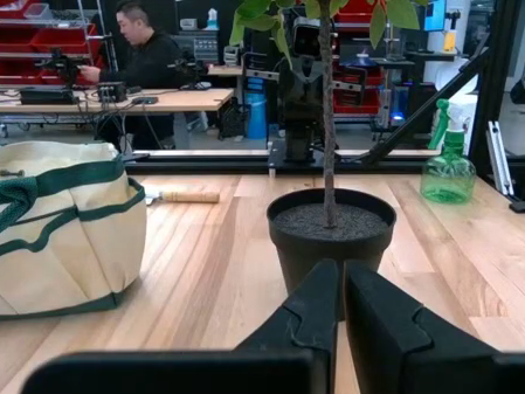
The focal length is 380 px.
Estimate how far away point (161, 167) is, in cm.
75.7
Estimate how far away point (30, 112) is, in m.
1.878
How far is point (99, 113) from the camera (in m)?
1.913
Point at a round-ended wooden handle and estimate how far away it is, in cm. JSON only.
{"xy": [172, 197], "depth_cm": 62.7}
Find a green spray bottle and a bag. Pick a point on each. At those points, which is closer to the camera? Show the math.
Green spray bottle: at (448, 179), depth ≈ 62.1 cm
Bag: at (38, 202), depth ≈ 31.5 cm
Depths: 31.5 < 62.1
Closer to the camera: bag
